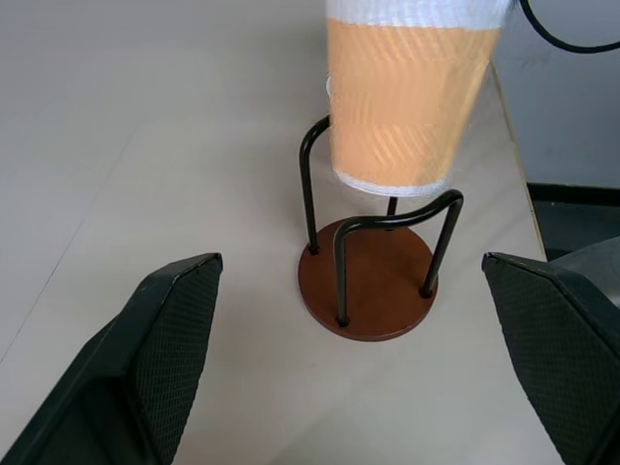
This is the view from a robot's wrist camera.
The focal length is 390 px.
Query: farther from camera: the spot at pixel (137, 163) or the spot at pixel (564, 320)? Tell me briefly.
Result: The spot at pixel (137, 163) is further away.
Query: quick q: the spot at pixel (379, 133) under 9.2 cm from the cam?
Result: No.
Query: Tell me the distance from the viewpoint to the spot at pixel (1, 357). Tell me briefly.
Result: Close to 28.0 cm.
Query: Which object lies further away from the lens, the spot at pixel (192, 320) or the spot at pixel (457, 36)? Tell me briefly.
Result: The spot at pixel (457, 36) is the farther one.
